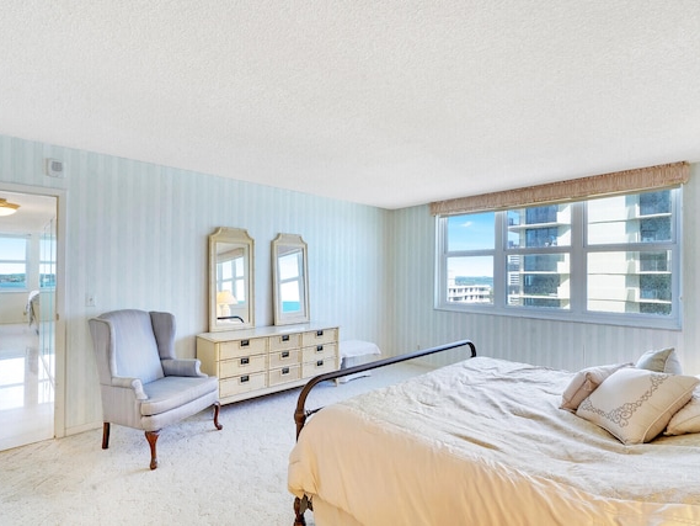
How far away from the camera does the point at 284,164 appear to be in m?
3.47

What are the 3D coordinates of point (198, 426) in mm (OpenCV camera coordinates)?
(-1316, 1428, 3141)

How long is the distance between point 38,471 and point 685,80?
463cm

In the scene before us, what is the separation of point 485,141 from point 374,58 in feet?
4.56

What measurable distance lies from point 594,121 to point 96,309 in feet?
13.8

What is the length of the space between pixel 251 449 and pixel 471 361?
184 centimetres

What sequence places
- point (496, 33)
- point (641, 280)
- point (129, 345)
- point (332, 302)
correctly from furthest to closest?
1. point (332, 302)
2. point (641, 280)
3. point (129, 345)
4. point (496, 33)

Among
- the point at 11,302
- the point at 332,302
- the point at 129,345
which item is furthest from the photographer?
the point at 11,302

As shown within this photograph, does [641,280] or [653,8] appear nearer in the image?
[653,8]

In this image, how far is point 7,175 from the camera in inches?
111

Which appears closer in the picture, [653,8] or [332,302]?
[653,8]

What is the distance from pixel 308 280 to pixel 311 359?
1.04m

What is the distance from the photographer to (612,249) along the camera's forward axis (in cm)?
373

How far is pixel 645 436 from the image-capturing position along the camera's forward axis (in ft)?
4.91

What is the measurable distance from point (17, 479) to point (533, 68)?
3.96 meters

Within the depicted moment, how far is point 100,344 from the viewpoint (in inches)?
111

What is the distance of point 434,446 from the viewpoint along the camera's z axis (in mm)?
1420

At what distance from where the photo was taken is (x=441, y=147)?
2928mm

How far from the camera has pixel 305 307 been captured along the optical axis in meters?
4.62

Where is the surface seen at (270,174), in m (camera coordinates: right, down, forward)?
(-0.84, -0.94, 3.80)

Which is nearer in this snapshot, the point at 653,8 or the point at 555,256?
the point at 653,8

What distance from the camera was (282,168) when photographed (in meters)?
3.58

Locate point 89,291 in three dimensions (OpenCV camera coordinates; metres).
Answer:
(-2.25, 0.24, 3.13)
